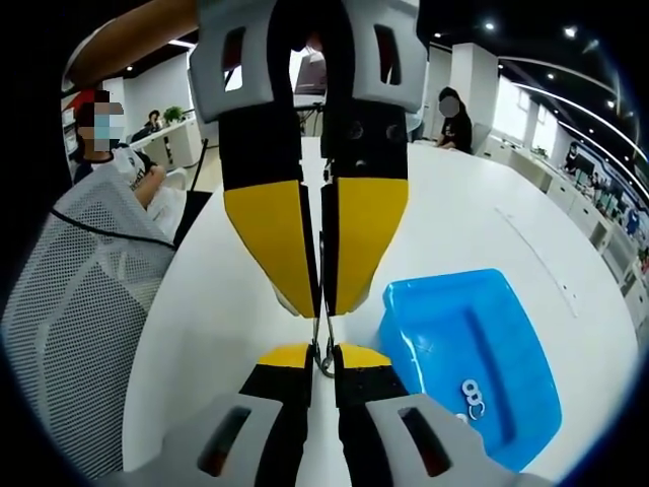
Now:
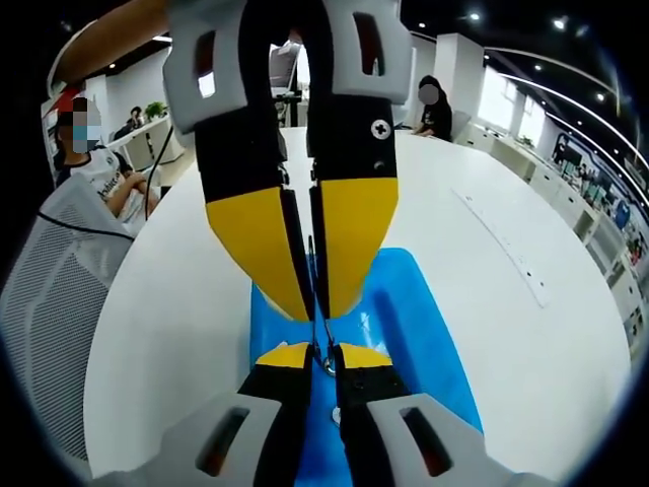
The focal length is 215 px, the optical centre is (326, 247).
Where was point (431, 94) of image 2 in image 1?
[451, 106]
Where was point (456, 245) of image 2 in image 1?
[509, 261]
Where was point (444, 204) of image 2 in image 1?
[492, 222]
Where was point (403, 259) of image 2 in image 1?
[494, 276]
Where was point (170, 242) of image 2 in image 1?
[229, 254]
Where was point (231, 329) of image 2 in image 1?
hidden
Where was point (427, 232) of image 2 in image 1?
[486, 250]
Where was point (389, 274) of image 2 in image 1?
[480, 290]
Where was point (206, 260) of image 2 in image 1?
hidden
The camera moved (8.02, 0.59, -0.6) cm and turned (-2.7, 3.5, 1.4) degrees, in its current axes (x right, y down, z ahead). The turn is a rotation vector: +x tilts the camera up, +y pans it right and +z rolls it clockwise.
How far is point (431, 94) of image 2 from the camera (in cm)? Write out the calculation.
Match in image 1: (451, 106)
Lens distortion: too large to triangulate
Estimated depth ≈ 138.9 cm
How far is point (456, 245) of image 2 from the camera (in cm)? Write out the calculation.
Match in image 1: (509, 261)
Lens distortion: too large to triangulate
Estimated depth ≈ 25.6 cm
